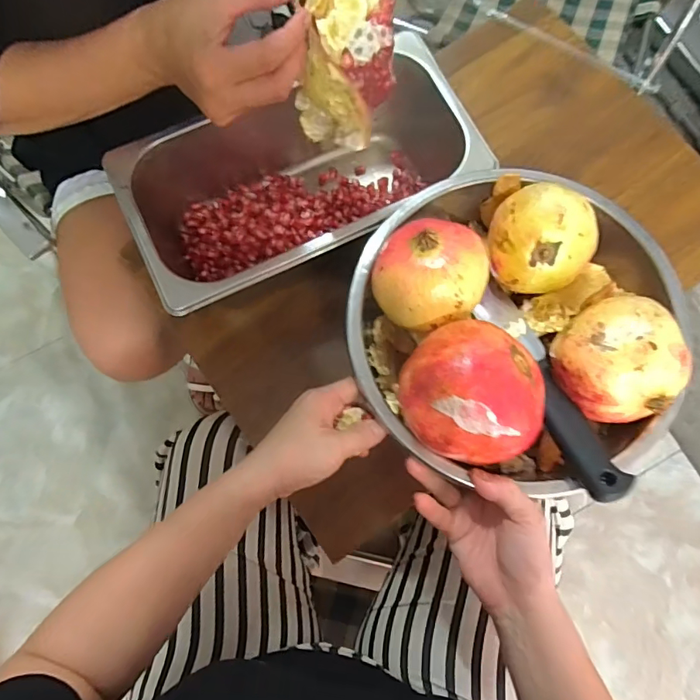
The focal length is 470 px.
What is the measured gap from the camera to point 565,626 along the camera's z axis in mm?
313

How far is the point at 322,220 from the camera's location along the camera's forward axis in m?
0.513

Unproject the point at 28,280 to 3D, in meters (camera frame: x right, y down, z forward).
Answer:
(-0.656, -0.139, 0.943)

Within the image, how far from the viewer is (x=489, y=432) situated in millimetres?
310

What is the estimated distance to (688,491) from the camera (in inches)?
35.98

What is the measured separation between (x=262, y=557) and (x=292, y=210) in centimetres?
36.5

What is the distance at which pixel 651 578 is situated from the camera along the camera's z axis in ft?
2.818

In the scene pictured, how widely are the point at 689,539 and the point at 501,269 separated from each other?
0.813 m

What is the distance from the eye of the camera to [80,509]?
0.898 meters

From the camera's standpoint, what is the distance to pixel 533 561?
0.317 meters

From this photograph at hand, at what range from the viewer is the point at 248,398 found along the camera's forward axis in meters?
0.474

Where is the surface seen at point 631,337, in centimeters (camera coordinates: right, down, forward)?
(19.8, -0.7, 33.8)

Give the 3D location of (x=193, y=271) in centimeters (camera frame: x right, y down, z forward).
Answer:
(-16.0, -7.9, 48.1)

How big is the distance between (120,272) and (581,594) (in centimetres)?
90.2

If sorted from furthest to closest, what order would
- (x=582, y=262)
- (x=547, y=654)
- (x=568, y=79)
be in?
1. (x=568, y=79)
2. (x=582, y=262)
3. (x=547, y=654)

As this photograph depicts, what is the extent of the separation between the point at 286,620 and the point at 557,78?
0.677 meters

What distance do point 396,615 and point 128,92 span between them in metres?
0.530

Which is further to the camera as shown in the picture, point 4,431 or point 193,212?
point 4,431

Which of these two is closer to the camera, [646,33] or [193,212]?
[193,212]

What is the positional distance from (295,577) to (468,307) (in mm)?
334

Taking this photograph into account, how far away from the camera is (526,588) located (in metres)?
0.316

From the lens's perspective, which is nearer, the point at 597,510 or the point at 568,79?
the point at 568,79

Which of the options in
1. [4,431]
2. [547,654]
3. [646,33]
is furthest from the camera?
[4,431]
